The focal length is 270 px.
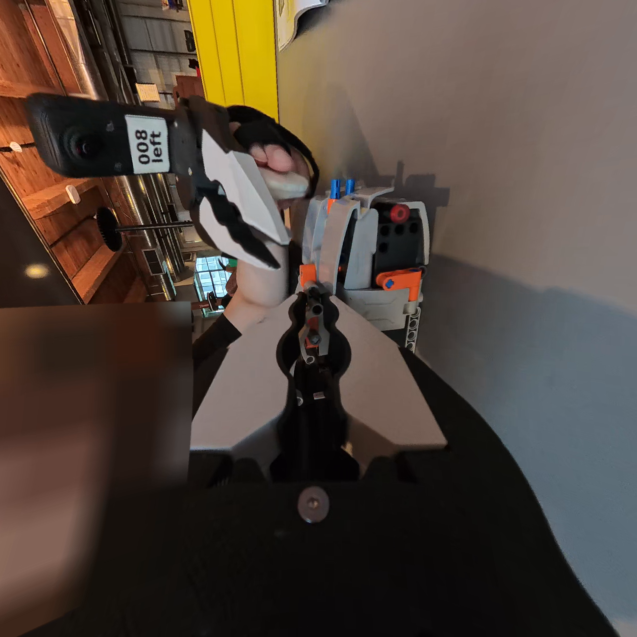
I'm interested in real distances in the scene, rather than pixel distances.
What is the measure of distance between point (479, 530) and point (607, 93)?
0.108m

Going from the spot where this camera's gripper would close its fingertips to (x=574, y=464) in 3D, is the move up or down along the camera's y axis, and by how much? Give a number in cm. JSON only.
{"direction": "down", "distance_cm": 6.3}

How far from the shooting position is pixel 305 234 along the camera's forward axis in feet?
0.575

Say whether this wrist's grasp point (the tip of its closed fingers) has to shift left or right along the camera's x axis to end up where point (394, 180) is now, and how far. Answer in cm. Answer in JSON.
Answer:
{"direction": "right", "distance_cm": 4.7}

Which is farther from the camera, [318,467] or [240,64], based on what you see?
[240,64]

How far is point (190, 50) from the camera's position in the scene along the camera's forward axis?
174.0cm

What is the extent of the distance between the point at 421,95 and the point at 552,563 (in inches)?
6.74

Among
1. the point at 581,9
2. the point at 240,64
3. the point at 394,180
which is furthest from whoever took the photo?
the point at 240,64

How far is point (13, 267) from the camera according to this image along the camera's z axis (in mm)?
2533

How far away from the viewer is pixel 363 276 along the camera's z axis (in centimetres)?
13.6

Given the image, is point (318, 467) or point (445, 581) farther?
point (318, 467)

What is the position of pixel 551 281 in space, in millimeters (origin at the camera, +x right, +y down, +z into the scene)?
(77, -12, 89)

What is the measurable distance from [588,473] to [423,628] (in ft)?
0.295

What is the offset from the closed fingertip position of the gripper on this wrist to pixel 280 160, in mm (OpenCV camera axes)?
(-24, -92, 25)

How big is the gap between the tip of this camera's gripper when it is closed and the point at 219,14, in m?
0.408

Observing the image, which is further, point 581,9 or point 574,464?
point 574,464

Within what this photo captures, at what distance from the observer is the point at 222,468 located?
61mm

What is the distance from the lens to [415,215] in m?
0.131

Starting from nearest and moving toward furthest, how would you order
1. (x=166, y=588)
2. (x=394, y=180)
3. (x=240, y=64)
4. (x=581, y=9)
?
(x=166, y=588), (x=581, y=9), (x=394, y=180), (x=240, y=64)

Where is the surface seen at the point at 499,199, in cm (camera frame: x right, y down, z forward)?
(6.8, -4.5, 10.1)

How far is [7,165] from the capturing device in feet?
11.434

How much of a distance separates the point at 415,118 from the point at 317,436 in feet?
0.965

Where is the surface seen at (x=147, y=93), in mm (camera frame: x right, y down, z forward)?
(-3024, -3986, 4726)

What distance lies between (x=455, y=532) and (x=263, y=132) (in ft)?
0.714

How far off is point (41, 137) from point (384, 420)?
25.0 cm

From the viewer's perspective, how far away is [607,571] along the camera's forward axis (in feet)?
0.286

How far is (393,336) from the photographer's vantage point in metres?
0.158
